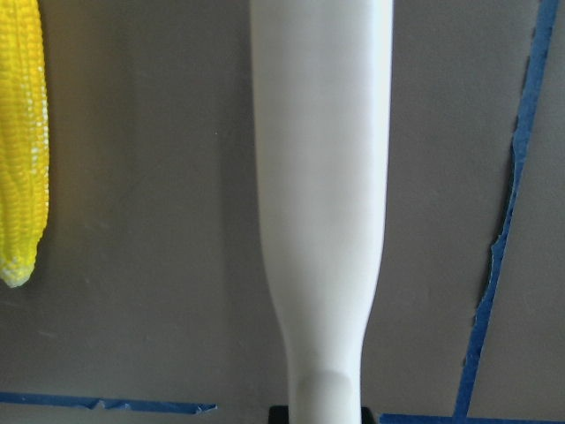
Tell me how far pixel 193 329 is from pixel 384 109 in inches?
8.91

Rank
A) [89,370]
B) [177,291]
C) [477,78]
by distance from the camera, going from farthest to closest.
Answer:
[89,370] → [177,291] → [477,78]

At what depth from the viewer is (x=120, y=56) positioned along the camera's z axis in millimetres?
236

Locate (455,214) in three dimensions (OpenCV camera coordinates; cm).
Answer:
(10.8, 0.2, 25.8)

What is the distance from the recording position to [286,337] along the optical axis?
0.388ft

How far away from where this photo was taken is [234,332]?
0.289 metres

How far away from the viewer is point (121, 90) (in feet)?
0.793

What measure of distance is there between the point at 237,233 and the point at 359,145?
6.58 inches

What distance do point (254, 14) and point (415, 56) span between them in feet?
0.472

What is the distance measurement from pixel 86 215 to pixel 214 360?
13.4 cm

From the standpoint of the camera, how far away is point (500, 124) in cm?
24.1

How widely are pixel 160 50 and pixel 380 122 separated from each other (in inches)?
6.64

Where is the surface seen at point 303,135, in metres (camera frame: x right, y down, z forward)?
(0.005, -0.020, 0.109)

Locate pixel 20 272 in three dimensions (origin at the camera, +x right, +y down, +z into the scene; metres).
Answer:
(-0.160, 0.038, 0.248)

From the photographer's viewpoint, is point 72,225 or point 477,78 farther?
point 72,225

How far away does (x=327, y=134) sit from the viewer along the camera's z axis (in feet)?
0.354

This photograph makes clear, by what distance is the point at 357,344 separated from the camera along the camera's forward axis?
0.383 ft

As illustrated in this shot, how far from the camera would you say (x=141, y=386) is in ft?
1.002

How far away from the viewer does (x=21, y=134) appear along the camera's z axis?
217mm

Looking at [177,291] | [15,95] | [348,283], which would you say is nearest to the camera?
[348,283]

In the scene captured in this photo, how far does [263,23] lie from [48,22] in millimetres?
184

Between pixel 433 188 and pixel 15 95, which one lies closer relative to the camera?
pixel 15 95

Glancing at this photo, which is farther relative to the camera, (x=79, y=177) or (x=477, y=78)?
(x=79, y=177)
